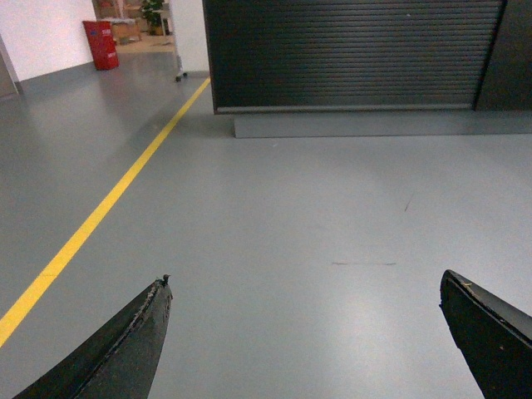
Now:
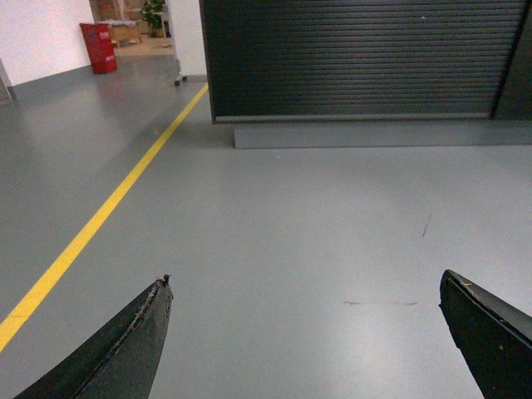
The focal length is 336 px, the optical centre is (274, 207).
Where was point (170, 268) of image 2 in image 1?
[175, 249]
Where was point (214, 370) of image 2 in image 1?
[218, 336]
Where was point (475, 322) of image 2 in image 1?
on the gripper
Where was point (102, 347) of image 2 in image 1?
on the gripper
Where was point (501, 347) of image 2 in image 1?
on the gripper
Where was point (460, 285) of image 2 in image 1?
on the gripper
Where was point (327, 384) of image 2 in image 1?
[320, 348]
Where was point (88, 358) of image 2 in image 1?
on the gripper
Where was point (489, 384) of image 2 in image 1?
on the gripper
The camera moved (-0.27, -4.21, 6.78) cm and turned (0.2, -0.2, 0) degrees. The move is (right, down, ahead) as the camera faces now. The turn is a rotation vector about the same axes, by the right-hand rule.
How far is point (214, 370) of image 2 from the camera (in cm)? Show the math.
In image 1: (218, 336)
Lens distortion: small
Without the rotation = (218, 336) rotated by (-0.2, 0.2, 0) degrees = (219, 337)
Shift in y = 337 - 370 = -33 px
Pixels from centre = 337 - 207 = 130 px
Depth = (focal length × move down - pixels from centre × move ahead) / shift = (336 × (-4.21) - 130 × 6.78) / (-33) = (-1414.56 - 881.4) / (-33) = -2295.96 / (-33) = 69.6 cm
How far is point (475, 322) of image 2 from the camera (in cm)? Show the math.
In image 1: it moves with the camera, so can't triangulate
Estimated depth ≈ 8.3 cm
